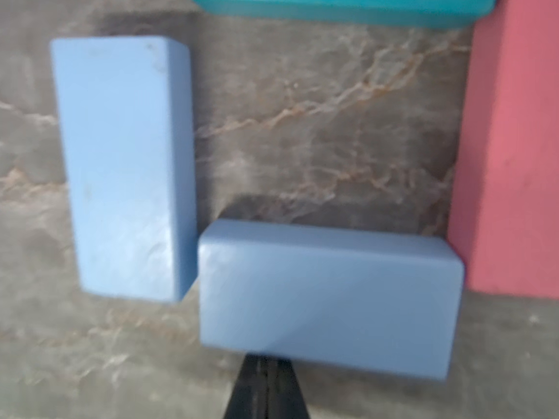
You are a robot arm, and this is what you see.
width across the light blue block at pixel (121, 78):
3.1cm.
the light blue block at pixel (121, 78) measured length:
5.9cm.
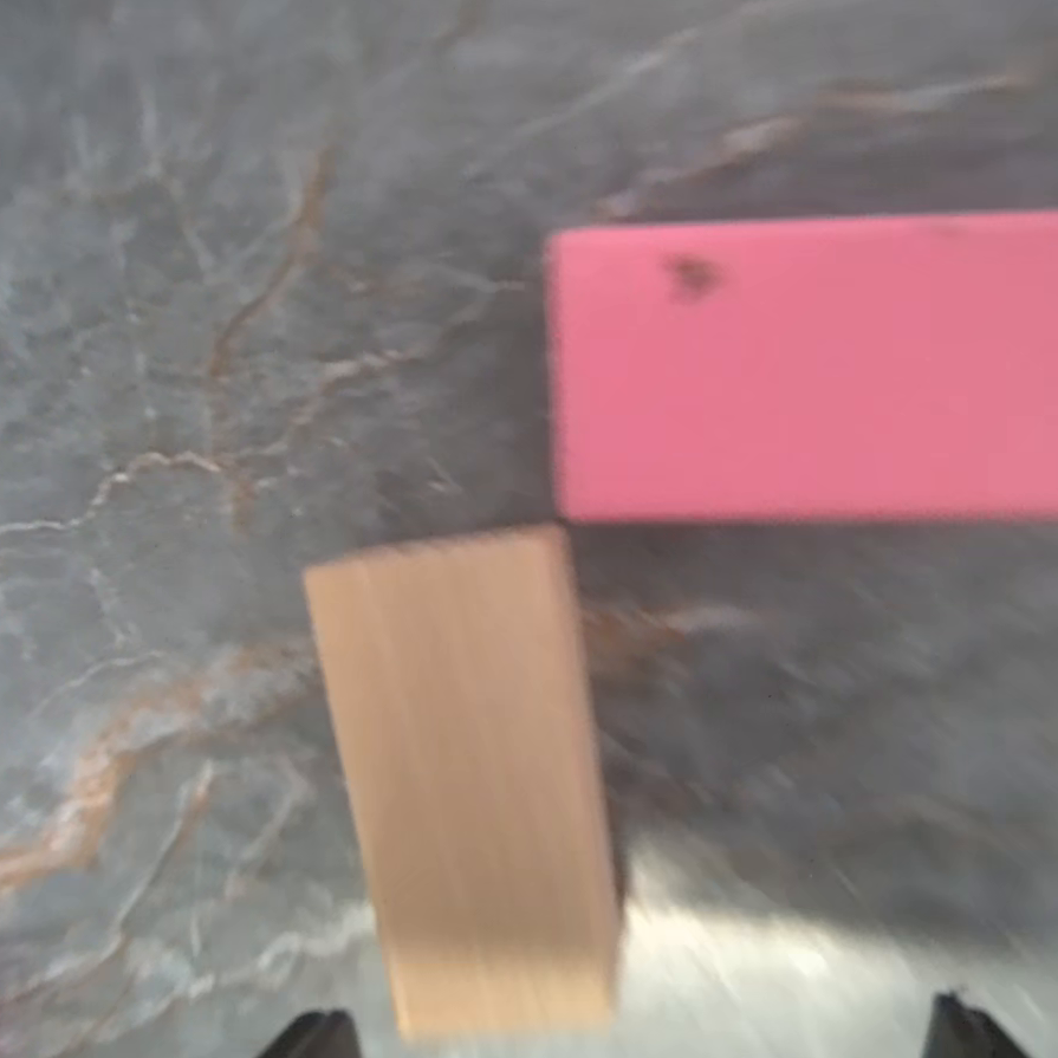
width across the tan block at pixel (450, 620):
3.1cm.
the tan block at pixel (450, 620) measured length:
6.0cm.
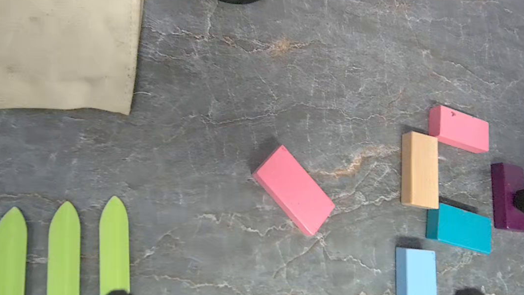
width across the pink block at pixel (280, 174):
3.0cm.
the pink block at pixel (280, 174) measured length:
6.1cm.
